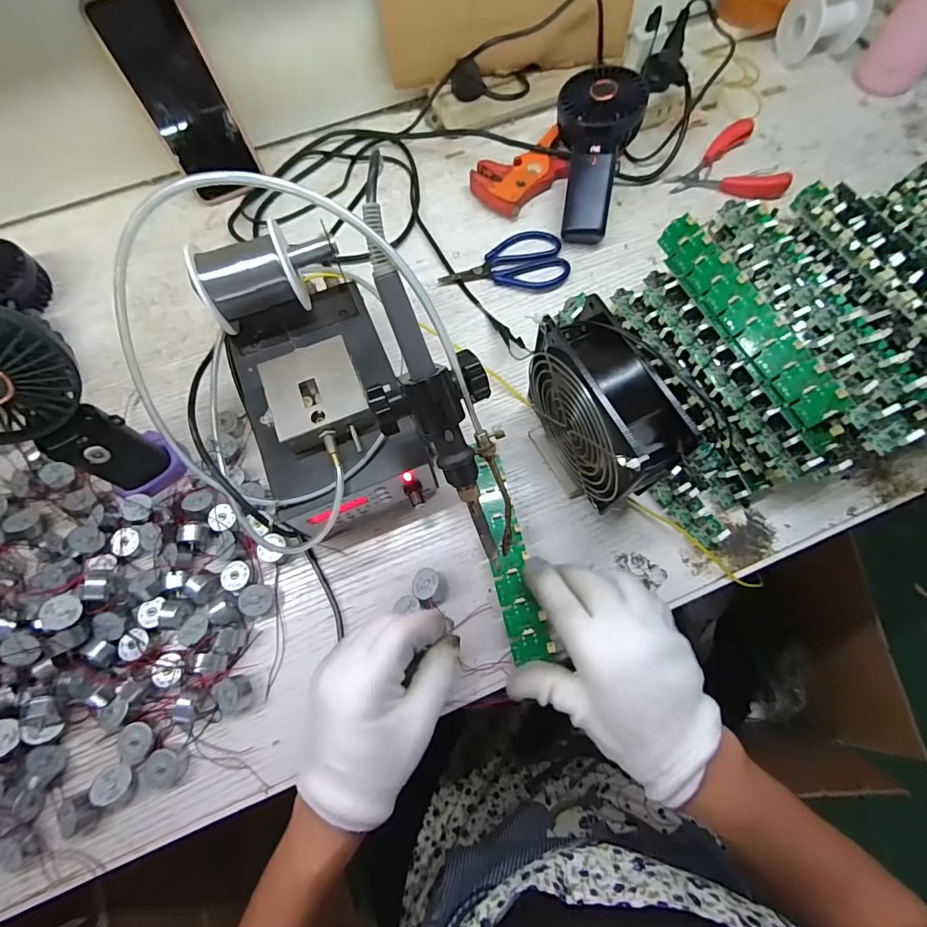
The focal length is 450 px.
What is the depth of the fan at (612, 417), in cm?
32.2
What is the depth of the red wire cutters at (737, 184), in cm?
48.6
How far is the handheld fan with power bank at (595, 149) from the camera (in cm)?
45.8
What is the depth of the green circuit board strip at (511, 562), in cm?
34.3
